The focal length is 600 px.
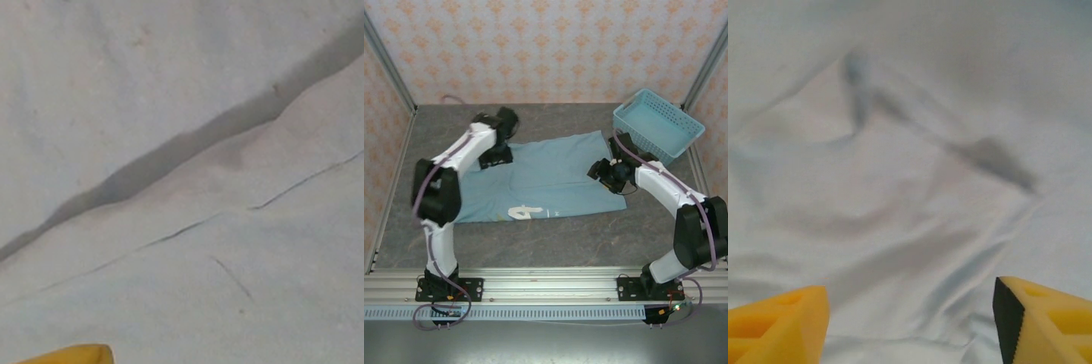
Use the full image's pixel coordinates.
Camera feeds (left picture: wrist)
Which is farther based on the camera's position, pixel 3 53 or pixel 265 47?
pixel 3 53

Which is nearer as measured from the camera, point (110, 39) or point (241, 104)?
point (241, 104)

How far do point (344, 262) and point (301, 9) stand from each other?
0.075 metres

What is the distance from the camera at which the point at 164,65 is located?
193 millimetres

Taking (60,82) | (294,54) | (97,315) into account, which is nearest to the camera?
(294,54)

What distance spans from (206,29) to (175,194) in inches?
2.26

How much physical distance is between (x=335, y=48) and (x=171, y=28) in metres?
0.055

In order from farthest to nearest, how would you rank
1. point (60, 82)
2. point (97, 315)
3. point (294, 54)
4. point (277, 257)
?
point (97, 315), point (60, 82), point (277, 257), point (294, 54)

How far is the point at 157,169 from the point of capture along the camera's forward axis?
20.8cm

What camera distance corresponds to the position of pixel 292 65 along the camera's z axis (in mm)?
168

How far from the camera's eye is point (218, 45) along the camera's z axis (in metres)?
0.180

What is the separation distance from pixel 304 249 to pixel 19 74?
0.125m

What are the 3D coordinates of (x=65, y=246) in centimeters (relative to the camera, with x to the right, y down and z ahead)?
(-4.5, 2.5, 24.7)

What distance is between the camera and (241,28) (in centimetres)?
17.3

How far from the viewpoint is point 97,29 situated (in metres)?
0.205

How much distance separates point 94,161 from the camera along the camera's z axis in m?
0.225

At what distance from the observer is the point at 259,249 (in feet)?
0.637

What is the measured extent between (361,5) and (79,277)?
0.155 m

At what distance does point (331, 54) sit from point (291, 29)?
0.045 feet

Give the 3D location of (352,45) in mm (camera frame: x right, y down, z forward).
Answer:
(46, -37, 156)

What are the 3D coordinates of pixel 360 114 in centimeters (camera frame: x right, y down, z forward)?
(4.9, -1.9, 16.0)

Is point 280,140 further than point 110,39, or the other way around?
point 110,39

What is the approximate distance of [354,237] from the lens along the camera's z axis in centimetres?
17.3
